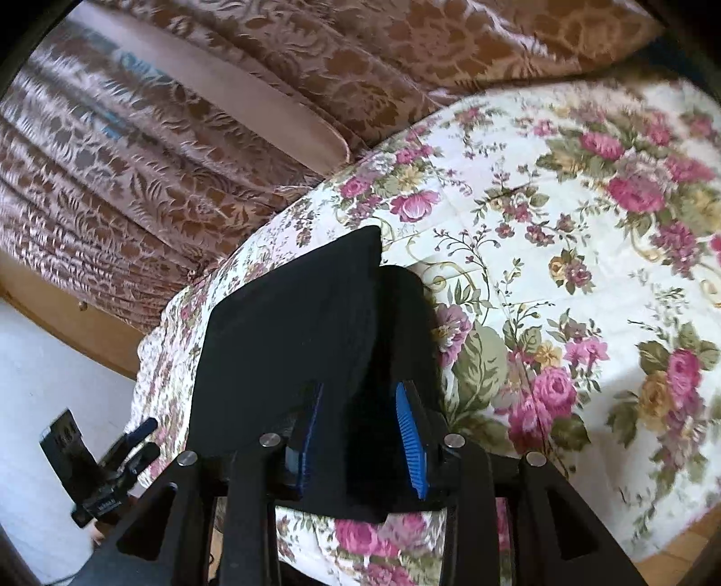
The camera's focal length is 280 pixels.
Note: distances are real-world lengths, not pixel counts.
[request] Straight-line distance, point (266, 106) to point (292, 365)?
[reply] Around 0.424 metres
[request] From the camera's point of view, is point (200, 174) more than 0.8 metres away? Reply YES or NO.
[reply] NO
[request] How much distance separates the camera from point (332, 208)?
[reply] Around 0.414 metres
